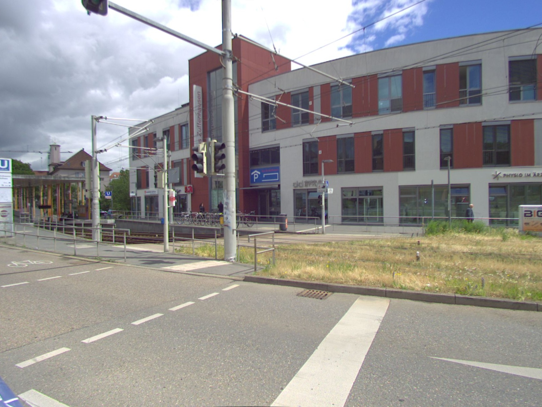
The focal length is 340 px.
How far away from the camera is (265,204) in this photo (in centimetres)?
3237

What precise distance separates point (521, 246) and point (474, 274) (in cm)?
606

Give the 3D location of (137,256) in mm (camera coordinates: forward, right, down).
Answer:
(11778, -4765, 1827)

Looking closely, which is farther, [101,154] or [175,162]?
[175,162]

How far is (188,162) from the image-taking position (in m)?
36.9

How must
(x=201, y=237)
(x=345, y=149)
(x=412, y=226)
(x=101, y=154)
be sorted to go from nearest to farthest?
(x=101, y=154) < (x=201, y=237) < (x=412, y=226) < (x=345, y=149)

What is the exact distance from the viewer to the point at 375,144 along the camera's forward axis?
24.9m

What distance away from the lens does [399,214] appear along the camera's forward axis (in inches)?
954

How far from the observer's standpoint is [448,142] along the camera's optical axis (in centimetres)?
2327

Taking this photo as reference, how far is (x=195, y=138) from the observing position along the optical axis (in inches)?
1289

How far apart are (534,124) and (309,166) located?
47.6ft

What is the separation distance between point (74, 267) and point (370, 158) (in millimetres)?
20683

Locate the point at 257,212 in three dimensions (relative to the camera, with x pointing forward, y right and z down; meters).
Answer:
(31.46, -1.31, 0.77)

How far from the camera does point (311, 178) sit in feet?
88.5

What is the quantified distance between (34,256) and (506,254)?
15.8 metres

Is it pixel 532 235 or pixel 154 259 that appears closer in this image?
pixel 154 259

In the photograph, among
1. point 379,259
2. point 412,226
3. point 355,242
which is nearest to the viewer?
point 379,259

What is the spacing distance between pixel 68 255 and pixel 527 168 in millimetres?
26082

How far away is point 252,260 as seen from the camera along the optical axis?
31.7ft

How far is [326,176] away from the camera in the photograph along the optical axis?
26435mm

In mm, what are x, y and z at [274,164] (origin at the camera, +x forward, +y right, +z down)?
(29198, 284, -3249)

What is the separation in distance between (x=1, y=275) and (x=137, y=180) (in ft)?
128

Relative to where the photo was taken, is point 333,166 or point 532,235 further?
point 333,166
